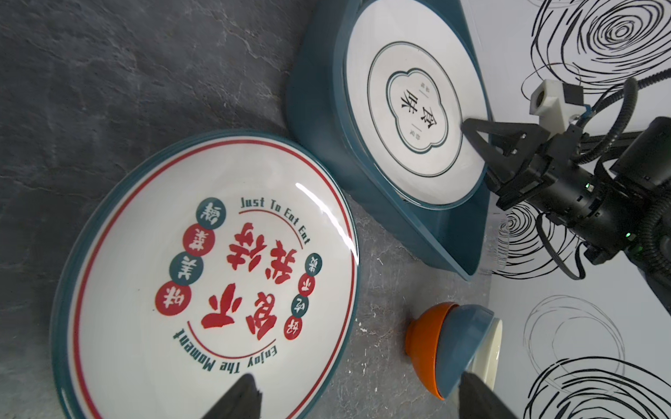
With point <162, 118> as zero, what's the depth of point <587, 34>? 35.1 cm.
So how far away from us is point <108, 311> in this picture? 13.7 cm.
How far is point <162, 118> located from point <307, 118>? 8.4 cm.
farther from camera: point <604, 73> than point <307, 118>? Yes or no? Yes.
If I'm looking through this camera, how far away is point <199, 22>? 18.9 cm.
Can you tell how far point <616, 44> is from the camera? 52.2 cm.
